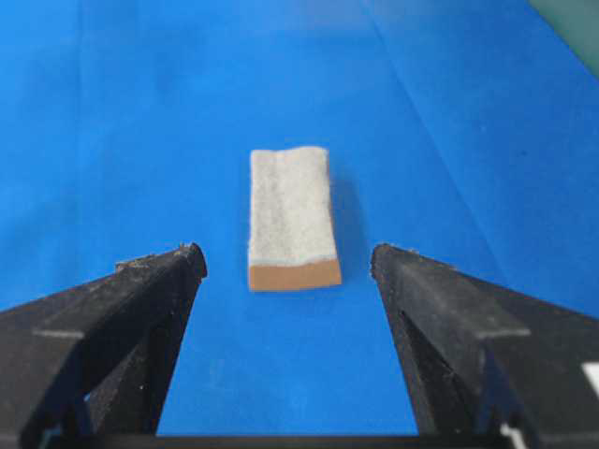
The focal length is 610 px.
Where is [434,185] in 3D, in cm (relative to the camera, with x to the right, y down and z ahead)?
(10.4, -3.5, 45.4)

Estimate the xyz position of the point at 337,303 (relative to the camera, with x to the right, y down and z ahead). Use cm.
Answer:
(2.6, 4.5, 38.6)

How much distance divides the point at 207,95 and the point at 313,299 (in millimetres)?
245

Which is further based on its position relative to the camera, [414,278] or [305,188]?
[305,188]

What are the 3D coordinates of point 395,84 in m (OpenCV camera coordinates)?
(0.089, -0.133, 0.543)

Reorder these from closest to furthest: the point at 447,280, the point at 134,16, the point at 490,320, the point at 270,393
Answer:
the point at 490,320 → the point at 447,280 → the point at 270,393 → the point at 134,16

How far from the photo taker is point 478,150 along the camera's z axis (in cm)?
47.8

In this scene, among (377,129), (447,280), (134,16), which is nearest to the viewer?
(447,280)

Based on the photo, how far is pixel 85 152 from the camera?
501 millimetres

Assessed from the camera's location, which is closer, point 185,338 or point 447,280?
point 447,280

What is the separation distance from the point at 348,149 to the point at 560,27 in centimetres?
26.8

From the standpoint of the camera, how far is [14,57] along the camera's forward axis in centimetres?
60.7

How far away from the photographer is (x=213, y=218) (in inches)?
17.43

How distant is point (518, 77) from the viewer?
54.1cm

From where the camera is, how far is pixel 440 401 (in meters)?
0.12

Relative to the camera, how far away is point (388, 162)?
0.47 metres

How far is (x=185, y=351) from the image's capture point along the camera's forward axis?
1.209 ft

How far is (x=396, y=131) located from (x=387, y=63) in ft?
0.33

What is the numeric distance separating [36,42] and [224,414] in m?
0.47

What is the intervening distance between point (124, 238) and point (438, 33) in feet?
1.21

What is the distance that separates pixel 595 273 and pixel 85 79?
1.526 ft

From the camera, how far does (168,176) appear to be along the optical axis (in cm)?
47.7

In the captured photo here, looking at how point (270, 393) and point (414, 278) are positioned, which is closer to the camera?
point (414, 278)
